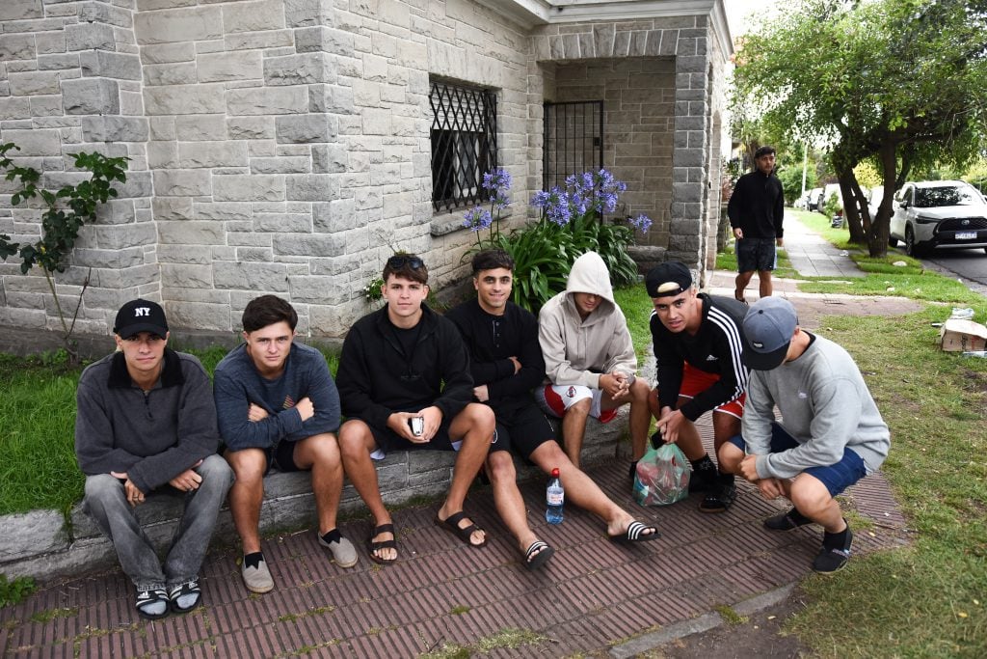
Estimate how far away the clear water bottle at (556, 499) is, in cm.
403.5
